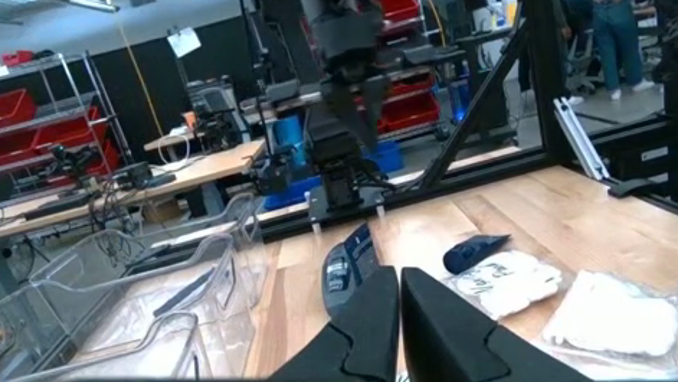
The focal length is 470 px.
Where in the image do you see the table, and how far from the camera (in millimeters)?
[672, 241], 447 millimeters

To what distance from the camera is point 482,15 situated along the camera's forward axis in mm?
3649

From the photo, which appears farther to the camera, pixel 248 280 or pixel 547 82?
pixel 547 82

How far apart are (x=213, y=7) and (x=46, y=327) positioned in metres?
4.267

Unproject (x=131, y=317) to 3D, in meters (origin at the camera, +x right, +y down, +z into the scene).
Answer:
(-0.279, 0.171, 0.630)

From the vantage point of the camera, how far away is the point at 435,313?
0.078 m

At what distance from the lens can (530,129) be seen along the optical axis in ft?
2.722

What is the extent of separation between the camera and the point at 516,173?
762 mm

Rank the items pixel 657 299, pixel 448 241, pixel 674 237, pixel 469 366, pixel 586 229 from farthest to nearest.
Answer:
pixel 448 241, pixel 586 229, pixel 674 237, pixel 657 299, pixel 469 366

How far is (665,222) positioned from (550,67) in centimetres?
32.0

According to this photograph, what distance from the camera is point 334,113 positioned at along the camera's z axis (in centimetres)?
49.5

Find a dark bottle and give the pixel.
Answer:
(347,260)

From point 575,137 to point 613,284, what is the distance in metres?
0.393

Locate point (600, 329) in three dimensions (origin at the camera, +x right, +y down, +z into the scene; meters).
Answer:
(0.196, 0.103, 0.334)

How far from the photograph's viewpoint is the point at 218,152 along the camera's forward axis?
8.558 ft

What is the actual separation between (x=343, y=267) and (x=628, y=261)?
0.288 metres

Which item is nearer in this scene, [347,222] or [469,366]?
[469,366]

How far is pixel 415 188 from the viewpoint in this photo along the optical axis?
769mm

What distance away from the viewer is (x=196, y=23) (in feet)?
14.208
